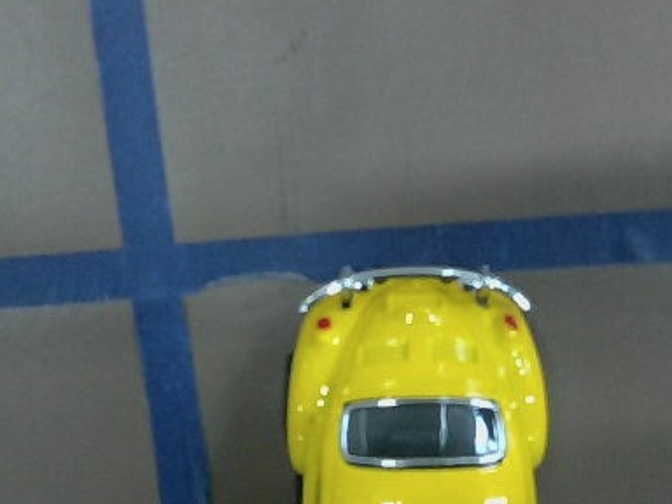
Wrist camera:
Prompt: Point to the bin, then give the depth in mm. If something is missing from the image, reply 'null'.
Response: null

